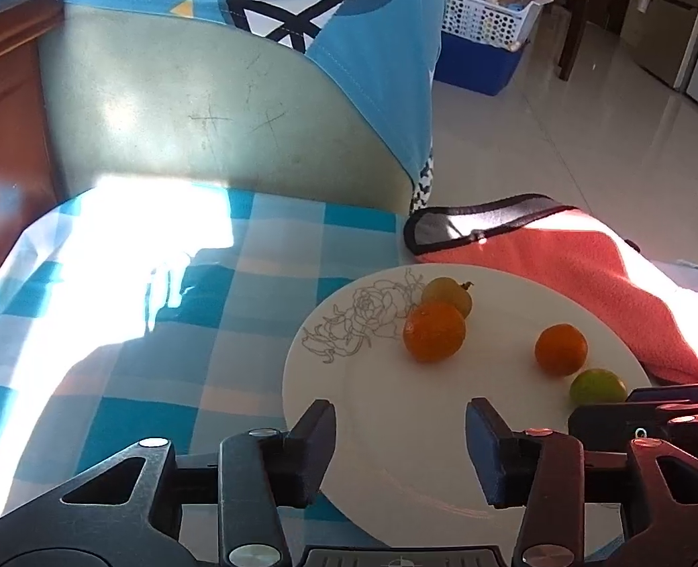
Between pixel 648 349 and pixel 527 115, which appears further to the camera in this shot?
pixel 527 115

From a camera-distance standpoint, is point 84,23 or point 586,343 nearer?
point 586,343

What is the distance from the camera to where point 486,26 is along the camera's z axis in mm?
1479

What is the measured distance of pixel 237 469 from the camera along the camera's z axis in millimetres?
87

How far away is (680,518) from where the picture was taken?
0.186 feet

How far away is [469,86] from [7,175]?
5.422 ft

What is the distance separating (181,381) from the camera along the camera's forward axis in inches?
9.93

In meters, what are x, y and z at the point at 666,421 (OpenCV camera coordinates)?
(0.105, 0.047, 0.138)

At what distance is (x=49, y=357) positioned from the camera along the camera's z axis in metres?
0.26

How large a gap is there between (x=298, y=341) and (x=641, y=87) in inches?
109.29

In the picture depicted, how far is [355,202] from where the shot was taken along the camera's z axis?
15.73 inches

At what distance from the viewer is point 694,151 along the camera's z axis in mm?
1641

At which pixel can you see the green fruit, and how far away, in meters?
(597,388), 0.231 meters

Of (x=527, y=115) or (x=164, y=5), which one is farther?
(x=527, y=115)

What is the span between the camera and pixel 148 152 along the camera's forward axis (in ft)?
1.24

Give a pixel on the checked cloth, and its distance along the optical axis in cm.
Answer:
(134, 364), 25.8 cm

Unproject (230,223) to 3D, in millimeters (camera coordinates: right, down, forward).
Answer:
(-88, -45, 364)

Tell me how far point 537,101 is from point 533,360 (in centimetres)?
170.0

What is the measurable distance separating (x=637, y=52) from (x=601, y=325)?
3.42 metres
